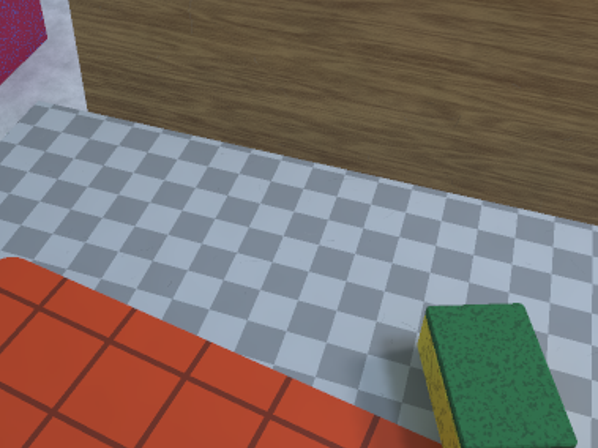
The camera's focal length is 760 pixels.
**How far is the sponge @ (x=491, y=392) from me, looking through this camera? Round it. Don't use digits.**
forty-one centimetres

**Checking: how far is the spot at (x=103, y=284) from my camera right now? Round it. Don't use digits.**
fifty centimetres

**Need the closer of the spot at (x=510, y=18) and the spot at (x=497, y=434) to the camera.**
the spot at (x=497, y=434)

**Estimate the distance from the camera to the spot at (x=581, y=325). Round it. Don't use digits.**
fifty centimetres

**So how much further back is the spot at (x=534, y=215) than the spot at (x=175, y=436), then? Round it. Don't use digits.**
fourteen centimetres

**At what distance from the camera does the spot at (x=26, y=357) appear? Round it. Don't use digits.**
forty-six centimetres

